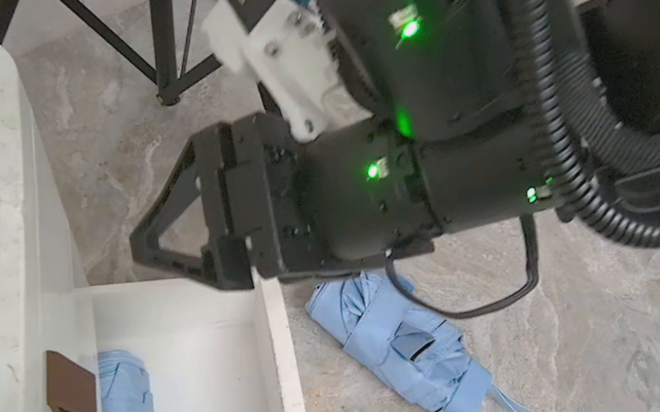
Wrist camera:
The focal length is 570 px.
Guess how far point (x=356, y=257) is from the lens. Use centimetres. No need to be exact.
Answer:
24 centimeters
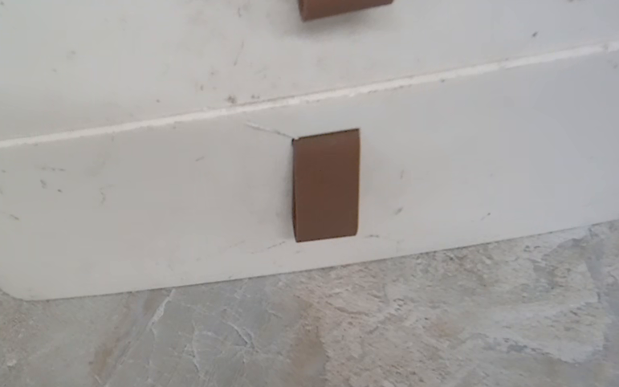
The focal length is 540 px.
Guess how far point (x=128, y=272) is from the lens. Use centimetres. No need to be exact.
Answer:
19 centimeters
